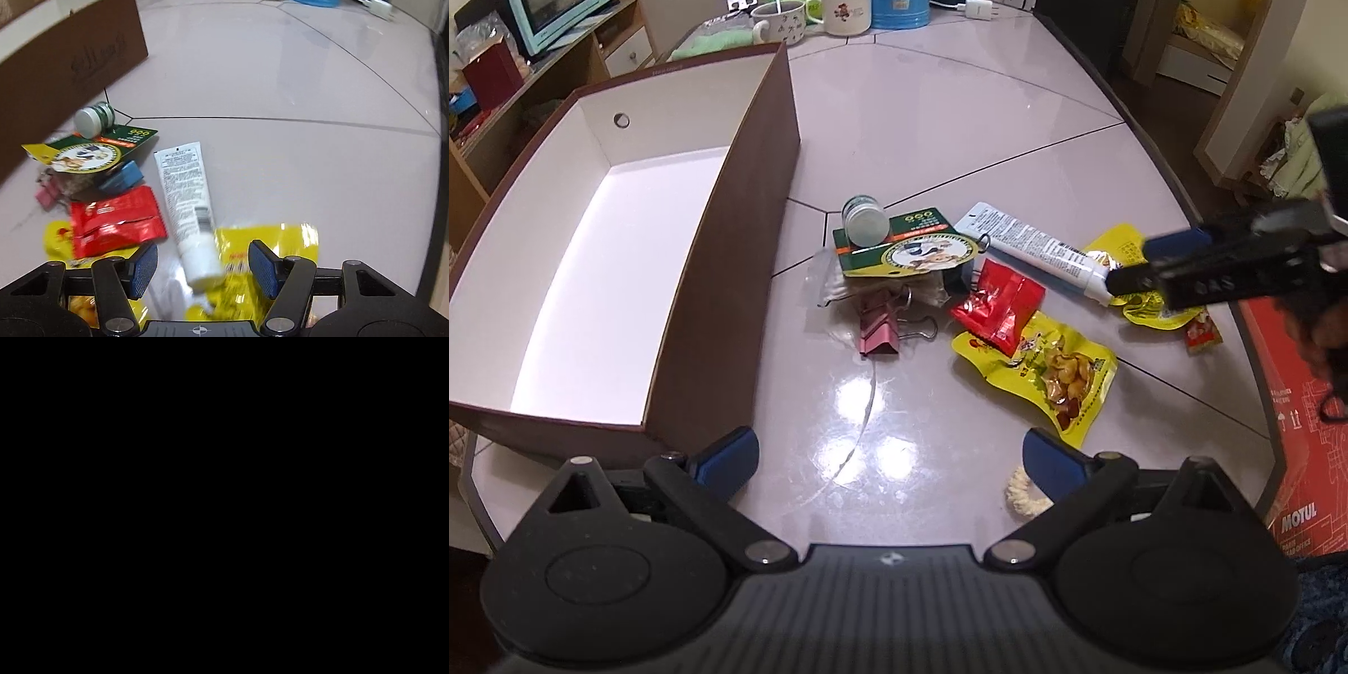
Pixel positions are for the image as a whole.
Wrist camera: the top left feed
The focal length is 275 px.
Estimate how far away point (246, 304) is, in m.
0.163
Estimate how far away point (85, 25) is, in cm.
26.1
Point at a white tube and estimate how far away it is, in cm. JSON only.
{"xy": [187, 197], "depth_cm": 21.1}
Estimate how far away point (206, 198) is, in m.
0.212
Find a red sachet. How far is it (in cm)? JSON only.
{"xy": [115, 223], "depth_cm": 20.7}
